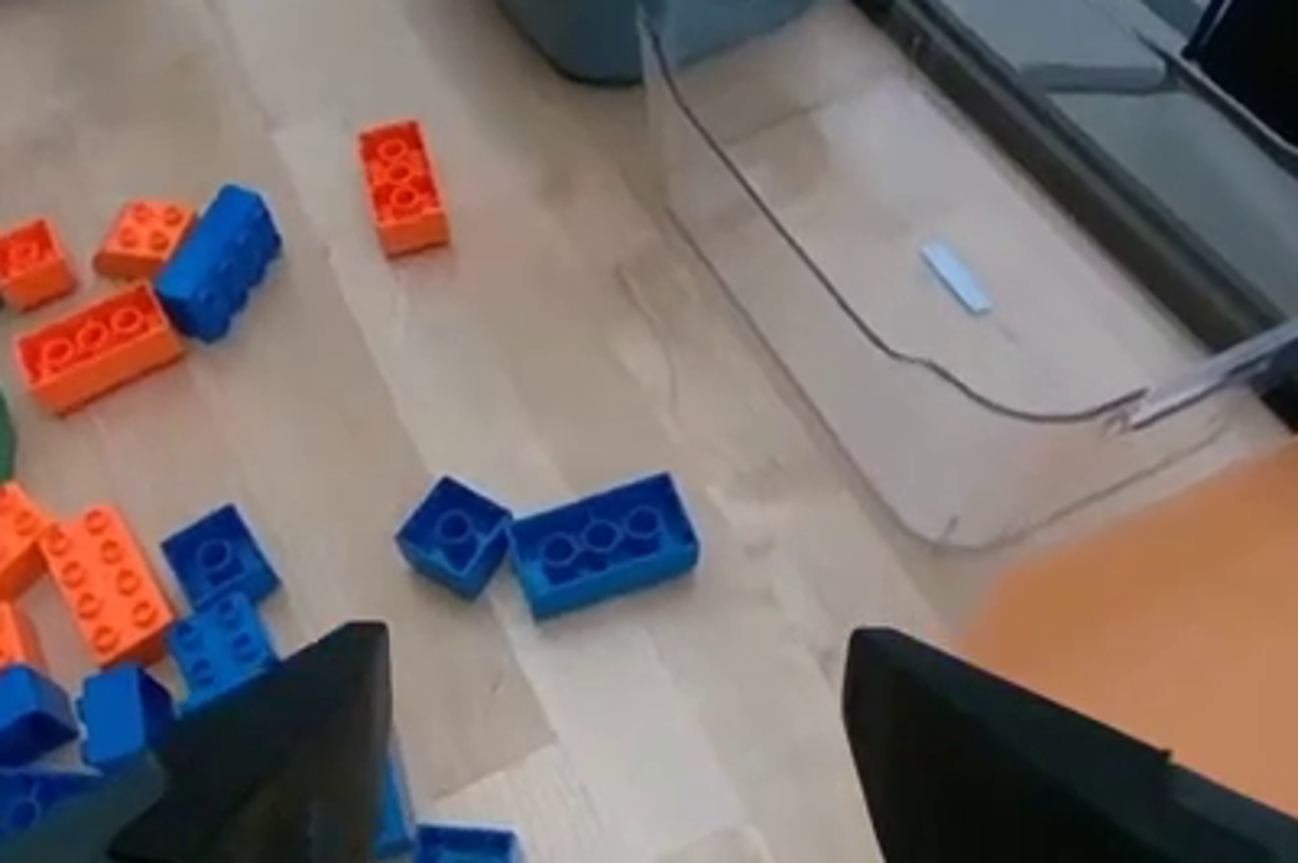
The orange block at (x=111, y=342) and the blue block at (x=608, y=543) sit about 0.233m from each other.
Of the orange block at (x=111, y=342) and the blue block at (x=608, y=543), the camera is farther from the orange block.
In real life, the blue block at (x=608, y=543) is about 0.067m long.
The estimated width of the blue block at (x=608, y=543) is 0.037m.
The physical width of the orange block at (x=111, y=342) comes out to 0.038m.
